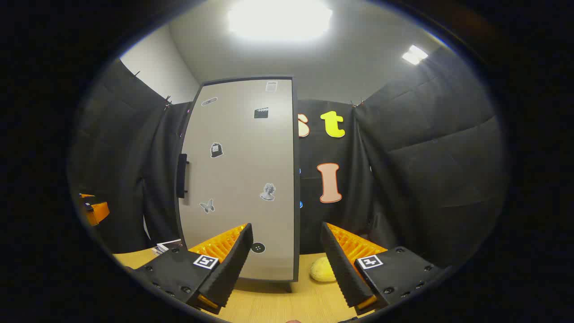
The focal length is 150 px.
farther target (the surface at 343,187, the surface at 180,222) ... The surface at 343,187.
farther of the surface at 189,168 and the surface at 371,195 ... The surface at 371,195.
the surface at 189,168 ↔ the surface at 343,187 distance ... 83.0 cm.
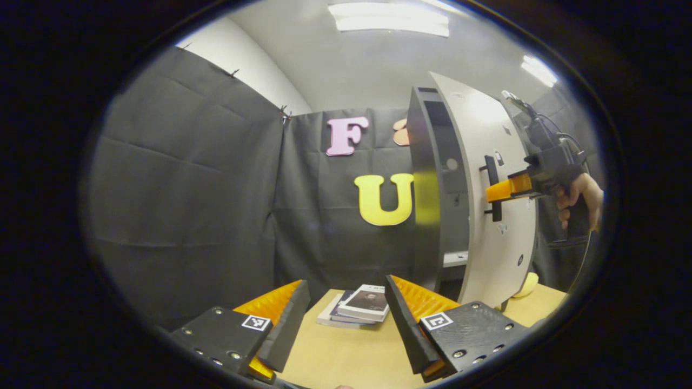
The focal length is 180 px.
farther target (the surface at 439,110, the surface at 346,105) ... The surface at 346,105.
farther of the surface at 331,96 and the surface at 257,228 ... The surface at 331,96.
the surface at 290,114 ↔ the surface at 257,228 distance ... 109.8 cm.
